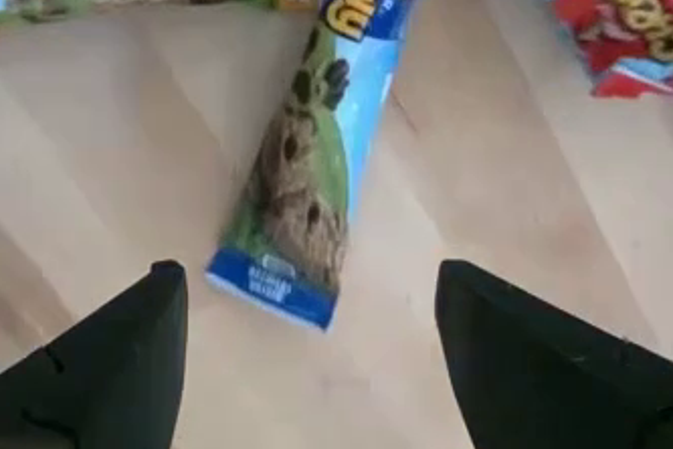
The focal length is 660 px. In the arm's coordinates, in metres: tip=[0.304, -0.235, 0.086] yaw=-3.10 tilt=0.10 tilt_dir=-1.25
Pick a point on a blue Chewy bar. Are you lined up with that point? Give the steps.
Blue Chewy bar: at (318, 87)
Spot straight below the gripper: (311, 179)
Error right in the image ≈ 0.000 m
Error up in the image ≈ 0.025 m
Image right, in the arm's axes = (cos(yaw), sin(yaw)) = (cos(-3.10), sin(-3.10)) = (-0.999, -0.042)
Image up, in the arm's axes = (-sin(yaw), cos(yaw)) = (0.042, -0.999)
Move = error right × image right + error up × image up = 0.000 × (-0.999, -0.042) + 0.025 × (0.042, -0.999) = (0.001, -0.025) m
Target = tip + move = (0.304, -0.235) + (0.001, -0.025) = (0.305, -0.260) m
Length of the move = √(0.001² + (-0.025)²) = 0.025 m
Lined up (within 0.02 m)? 0.025 ≥ 0.02, so no
